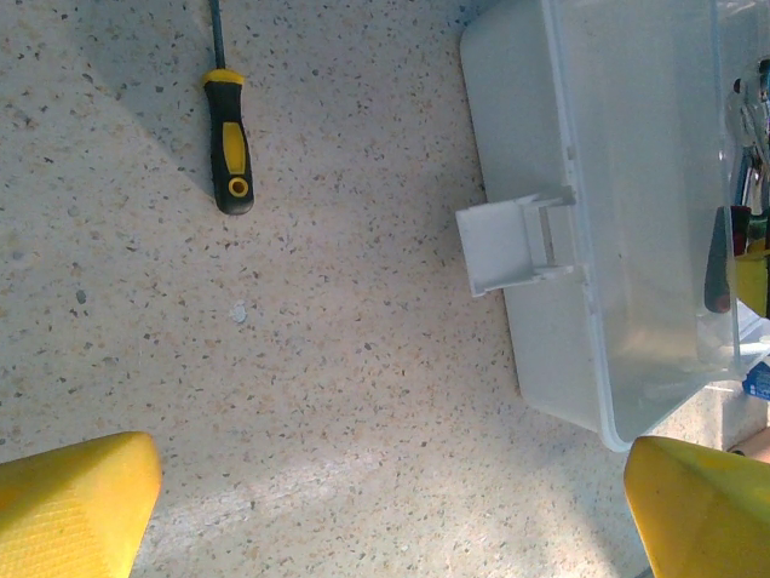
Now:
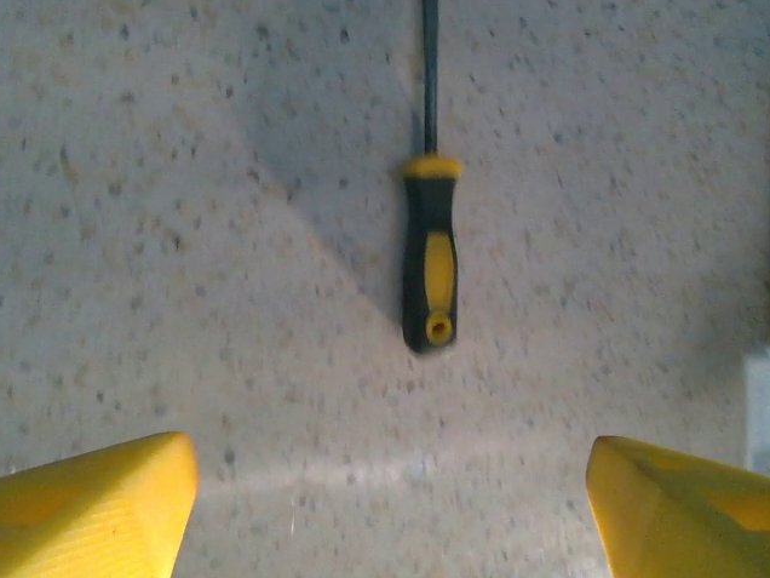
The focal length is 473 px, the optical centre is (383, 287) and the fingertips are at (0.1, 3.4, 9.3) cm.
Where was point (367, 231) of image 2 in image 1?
[181, 125]
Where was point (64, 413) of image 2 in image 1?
out of view
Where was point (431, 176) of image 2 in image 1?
[221, 80]
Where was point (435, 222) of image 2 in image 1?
[228, 113]
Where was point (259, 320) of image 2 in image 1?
[100, 186]
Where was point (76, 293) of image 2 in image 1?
out of view
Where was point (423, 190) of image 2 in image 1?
[216, 90]
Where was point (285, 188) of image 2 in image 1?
[114, 89]
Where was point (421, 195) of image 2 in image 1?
[216, 93]
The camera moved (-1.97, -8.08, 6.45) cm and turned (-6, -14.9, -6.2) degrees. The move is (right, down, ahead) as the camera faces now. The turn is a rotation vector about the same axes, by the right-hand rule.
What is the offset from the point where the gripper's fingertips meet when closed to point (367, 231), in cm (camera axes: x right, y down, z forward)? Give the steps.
Match in image 1: (181, 125)
Lens distortion: small
With the camera's turn undone = (181, 125) rotated by (6, 14.9, 6.2) degrees = (329, 67)
Shift in y = 67 − 231 = -164 px
Pixels from centre = 67 − 287 = -220 px
Depth = (focal length × move down − pixels from centre × move ahead) / shift = (473 × (-8.08) − (-220) × 6.45) / (-164) = (-3821.84 − (-1419)) / (-164) = -2402.84 / (-164) = 14.7 cm
Right of the camera = (x − centre x) × depth / focal length = (367 − 383) × 14.7 / 473 = -0.5 cm
Down from the camera = (y − centre y) × depth / focal length = (231 − 287) × 14.7 / 473 = -1.7 cm
From the fingertips = (right, down, depth) − fingertips = (-0.5, -1.7, 14.7) − (0.1, 3.4, 9.3) = (-0.6, -5.1, 5.4) cm
Between the fingers? no
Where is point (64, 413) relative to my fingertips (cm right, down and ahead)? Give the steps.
Match in image 1: out of view, so can't triangulate
Depth by eye ≈ 13.1 cm
Right of the camera ≈ -9.0 cm
Down from the camera ≈ 3.5 cm
From the fingertips = (right, down, depth) − fingertips = (-9.0, 3.5, 13.1) − (0.1, 3.4, 9.3) = (-9.1, 0.1, 3.8) cm
Between the fingers? no
